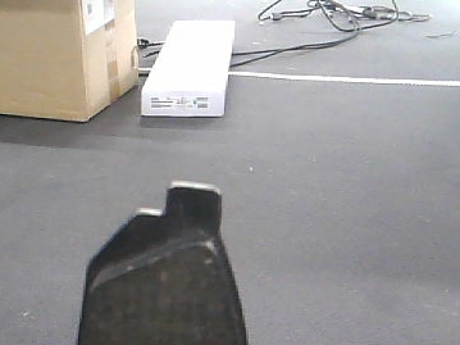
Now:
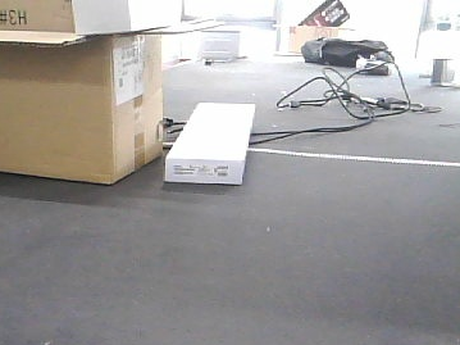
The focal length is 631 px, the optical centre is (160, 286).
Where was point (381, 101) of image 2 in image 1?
[367, 10]
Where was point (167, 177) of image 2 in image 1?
[144, 111]
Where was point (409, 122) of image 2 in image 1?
[396, 34]
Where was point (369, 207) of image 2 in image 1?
[356, 137]
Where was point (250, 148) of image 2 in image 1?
[231, 71]
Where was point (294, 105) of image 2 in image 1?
[275, 18]
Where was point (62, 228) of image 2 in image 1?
[35, 177]
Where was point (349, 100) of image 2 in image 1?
[333, 10]
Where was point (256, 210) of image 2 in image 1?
[239, 147]
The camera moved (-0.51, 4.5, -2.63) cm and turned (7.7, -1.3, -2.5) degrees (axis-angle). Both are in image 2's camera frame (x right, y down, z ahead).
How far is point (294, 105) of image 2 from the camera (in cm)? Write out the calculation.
Same point in image 1: (275, 18)
Lens distortion: small
With the camera's turn undone = (275, 18) rotated by (-7.7, 1.3, 2.5) degrees = (294, 118)
Disparity in y = 118 - 105 = 13 px
Pixels from centre = 118 - 286 = -168 px
Depth = (focal length * move down - pixels from centre * move ahead) / disparity = (631 * 4.5 - (-168) * (-2.63)) / 13 = (2839.5 - 441.84) / 13 = 2397.66 / 13 = 184.4 cm
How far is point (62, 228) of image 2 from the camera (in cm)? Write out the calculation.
Same point in image 1: (35, 177)
Lens distortion: small
With the camera's turn undone = (35, 177) rotated by (-7.7, 1.3, 2.5) degrees = (54, 258)
Disparity in y = 258 - 228 = 30 px
Pixels from centre = 258 - 286 = -28 px
Depth = (focal length * move down - pixels from centre * move ahead) / disparity = (631 * 4.5 - (-28) * (-2.63)) / 30 = (2839.5 - 73.64) / 30 = 2765.86 / 30 = 92.2 cm
